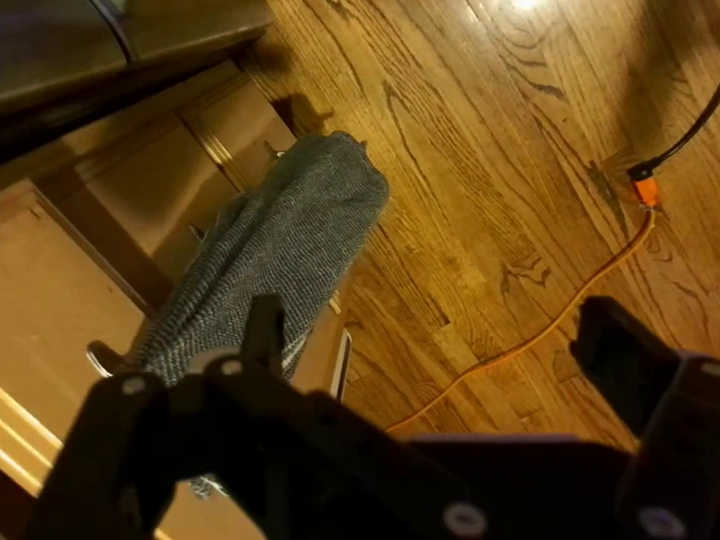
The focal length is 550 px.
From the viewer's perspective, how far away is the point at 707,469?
83 mm

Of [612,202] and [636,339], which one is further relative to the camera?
[612,202]

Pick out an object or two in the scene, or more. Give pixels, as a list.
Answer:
- orange cord [543, 334]

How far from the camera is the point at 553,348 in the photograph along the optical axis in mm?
1202

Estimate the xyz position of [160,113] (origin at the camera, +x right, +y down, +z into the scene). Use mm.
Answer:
(-221, -173, 597)

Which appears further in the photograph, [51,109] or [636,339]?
[51,109]

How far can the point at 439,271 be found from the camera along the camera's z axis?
3.766 feet

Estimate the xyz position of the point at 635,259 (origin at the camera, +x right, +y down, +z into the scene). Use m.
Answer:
(0.530, -0.021, 1.094)

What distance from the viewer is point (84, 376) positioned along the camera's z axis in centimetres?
29.5

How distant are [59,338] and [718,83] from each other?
1053mm

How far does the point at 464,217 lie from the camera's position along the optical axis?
3.580 ft

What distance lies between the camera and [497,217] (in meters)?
1.085

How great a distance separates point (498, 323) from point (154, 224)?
2.851 feet

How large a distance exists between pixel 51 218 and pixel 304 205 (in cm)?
22.4

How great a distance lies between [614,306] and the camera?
15.1cm

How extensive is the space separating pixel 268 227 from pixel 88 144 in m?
0.191

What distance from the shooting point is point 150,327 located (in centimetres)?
35.2

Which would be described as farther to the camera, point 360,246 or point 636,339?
point 360,246
